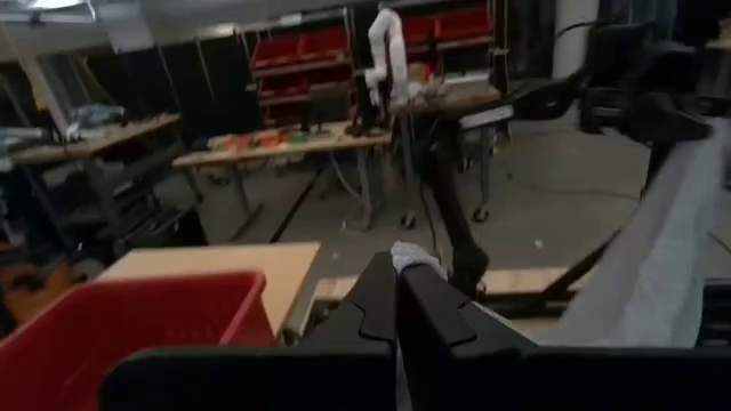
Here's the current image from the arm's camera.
Relative to the camera, the spot at pixel [569, 154] sits at a depth of four hundred four centimetres.
In camera coordinates, the spot at pixel [229, 288] has a depth of seventy-four centimetres.
For the spot at pixel [498, 38] versus the spot at pixel [484, 186], the deeper object is the spot at pixel [498, 38].
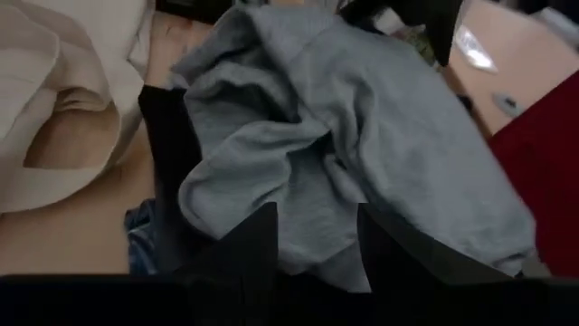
Relative to the camera, the spot at pixel [252, 302] sits at a depth of seven centimetres.
In camera coordinates, the spot at pixel [116, 159] has a depth of twenty-six centimetres.
For the spot at pixel [157, 32] versus the spot at pixel [441, 72], the deeper object is the spot at pixel [441, 72].
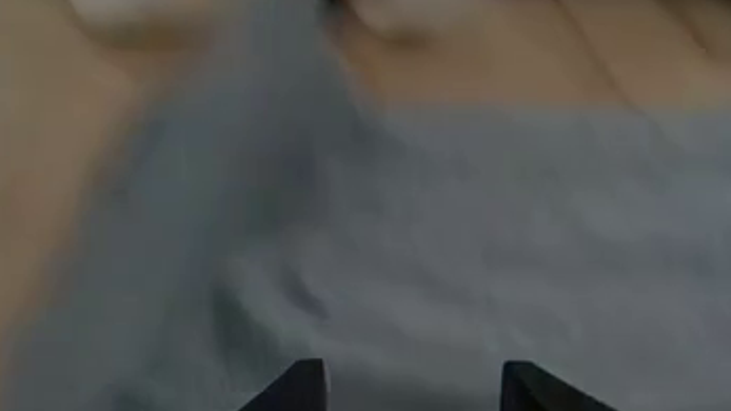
Relative to the camera, the spot at pixel [729, 32] sits at a depth of forty-one centimetres.
In camera coordinates, the spot at pixel [694, 312] has a depth of twenty-five centimetres.
For the spot at pixel [416, 142] versus the spot at pixel [127, 390], the deeper object is the spot at pixel [416, 142].
